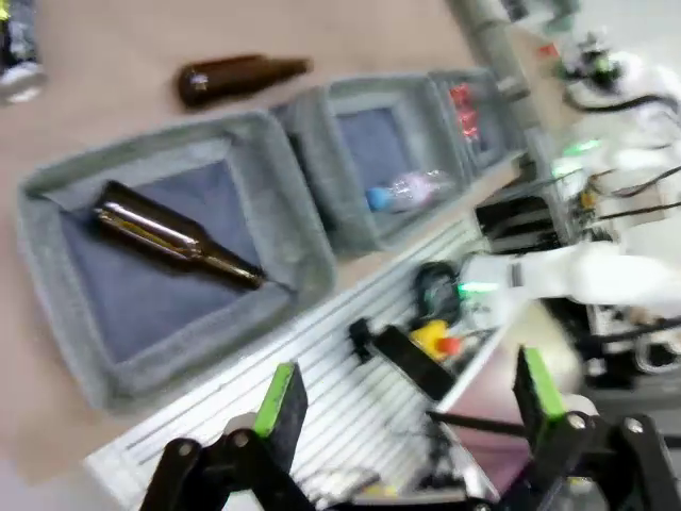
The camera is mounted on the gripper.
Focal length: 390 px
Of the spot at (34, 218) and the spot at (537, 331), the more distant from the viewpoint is the spot at (537, 331).
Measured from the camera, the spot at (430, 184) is 24in away.
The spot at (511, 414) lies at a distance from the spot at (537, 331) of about 12in.
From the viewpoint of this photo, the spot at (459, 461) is 31in away.
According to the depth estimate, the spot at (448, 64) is 33in from the camera.
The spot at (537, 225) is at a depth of 83in.
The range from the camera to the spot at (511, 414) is 35in.
